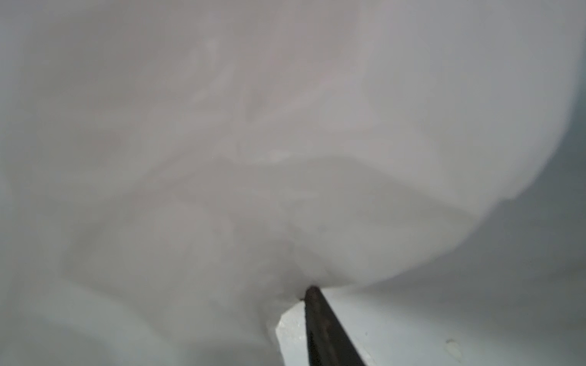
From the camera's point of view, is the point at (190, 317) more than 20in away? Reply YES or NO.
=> NO
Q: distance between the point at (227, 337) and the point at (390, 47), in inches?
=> ~7.9in
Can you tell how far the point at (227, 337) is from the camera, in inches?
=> Looks like 6.8in.
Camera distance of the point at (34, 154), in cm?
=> Depth: 18.0cm.
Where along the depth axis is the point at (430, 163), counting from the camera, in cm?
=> Estimated at 16.2cm.
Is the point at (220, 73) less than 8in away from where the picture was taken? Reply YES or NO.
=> YES
